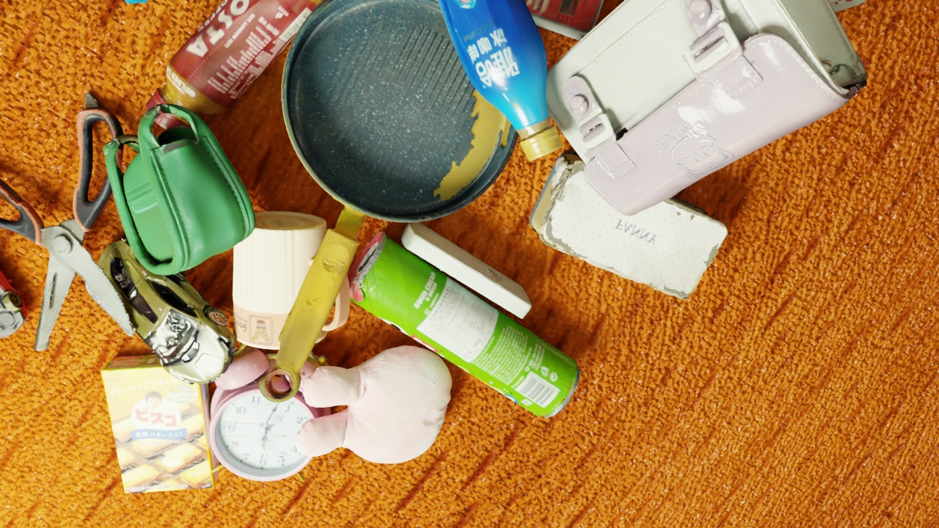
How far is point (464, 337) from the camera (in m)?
0.605
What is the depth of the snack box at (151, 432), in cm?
66.2
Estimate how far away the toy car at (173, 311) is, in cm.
59.7
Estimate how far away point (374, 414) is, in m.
0.619
